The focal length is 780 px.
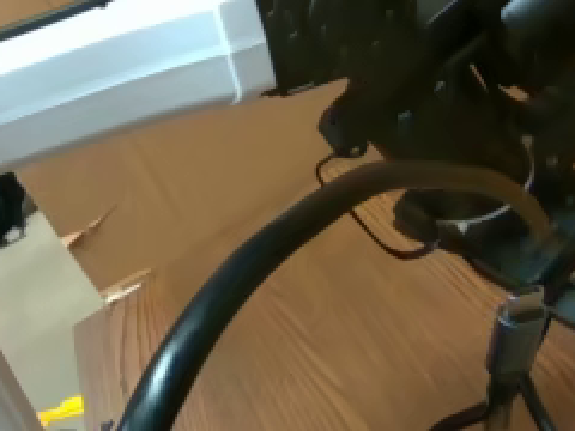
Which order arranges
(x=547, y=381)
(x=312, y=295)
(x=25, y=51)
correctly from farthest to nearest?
(x=312, y=295) → (x=547, y=381) → (x=25, y=51)

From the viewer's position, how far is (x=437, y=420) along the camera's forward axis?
66.9cm

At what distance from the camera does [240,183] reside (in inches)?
40.99

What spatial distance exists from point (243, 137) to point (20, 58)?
70.4cm

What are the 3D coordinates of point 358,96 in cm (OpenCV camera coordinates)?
(2.9, -5.2, 35.4)

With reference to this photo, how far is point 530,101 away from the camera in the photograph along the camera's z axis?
0.407 metres

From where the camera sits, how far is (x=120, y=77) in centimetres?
32.5

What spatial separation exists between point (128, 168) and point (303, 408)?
0.400 meters

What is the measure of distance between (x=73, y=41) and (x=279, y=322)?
571 mm

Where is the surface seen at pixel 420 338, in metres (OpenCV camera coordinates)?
(0.115, 0.111, 0.748)

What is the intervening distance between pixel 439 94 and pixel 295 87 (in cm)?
6.6

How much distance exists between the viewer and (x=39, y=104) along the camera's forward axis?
0.322 metres

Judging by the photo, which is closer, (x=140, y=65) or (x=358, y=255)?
(x=140, y=65)

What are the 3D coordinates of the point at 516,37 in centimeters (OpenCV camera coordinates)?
(9.6, -7.7, 35.8)

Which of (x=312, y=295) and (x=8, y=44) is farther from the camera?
(x=312, y=295)

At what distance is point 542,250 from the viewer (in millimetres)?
412

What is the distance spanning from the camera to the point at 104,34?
318 mm

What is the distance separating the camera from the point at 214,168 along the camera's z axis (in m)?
1.020

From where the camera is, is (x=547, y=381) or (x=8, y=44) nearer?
(x=8, y=44)

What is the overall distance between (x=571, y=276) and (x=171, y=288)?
650 millimetres

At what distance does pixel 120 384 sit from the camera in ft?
2.898

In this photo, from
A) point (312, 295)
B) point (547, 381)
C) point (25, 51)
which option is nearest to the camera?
point (25, 51)

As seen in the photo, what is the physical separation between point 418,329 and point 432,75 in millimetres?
439
